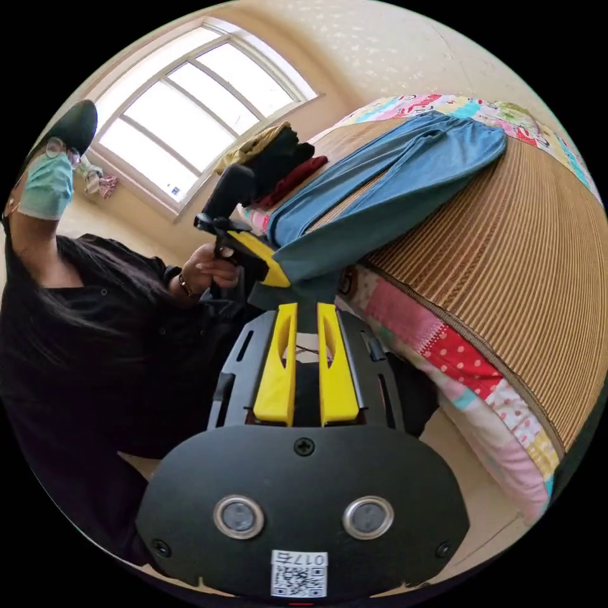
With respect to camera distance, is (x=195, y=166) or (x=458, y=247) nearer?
(x=458, y=247)

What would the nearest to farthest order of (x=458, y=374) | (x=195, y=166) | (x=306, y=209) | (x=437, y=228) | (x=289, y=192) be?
(x=458, y=374), (x=437, y=228), (x=306, y=209), (x=289, y=192), (x=195, y=166)

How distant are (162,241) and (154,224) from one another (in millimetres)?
179

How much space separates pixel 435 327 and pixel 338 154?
747 mm

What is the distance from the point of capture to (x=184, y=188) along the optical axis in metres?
1.14

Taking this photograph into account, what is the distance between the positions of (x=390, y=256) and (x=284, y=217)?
1.201 feet

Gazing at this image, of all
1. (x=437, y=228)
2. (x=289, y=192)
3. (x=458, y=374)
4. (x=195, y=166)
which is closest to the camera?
(x=458, y=374)

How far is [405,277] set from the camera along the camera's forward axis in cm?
23.8

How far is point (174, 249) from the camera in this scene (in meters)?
1.34

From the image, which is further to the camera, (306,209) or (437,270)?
(306,209)

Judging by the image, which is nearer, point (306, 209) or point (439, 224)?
point (439, 224)

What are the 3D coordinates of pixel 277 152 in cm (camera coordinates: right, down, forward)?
(-10.3, -59.9, 51.4)

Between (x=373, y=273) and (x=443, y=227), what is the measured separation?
5.85 inches

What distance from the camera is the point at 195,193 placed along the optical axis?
116.3 centimetres

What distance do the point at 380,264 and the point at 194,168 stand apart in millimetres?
1778

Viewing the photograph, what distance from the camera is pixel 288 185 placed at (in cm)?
60.3

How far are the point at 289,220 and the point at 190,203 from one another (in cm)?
135.3

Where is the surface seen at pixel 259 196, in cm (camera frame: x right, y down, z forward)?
(-18.2, -46.7, 63.5)

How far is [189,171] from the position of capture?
42.01 inches

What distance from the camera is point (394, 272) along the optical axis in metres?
0.25

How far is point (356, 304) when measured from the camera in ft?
1.01

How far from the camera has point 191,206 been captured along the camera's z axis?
3.968 ft

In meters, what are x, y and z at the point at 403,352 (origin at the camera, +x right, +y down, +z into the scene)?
(0.149, 0.064, 0.240)
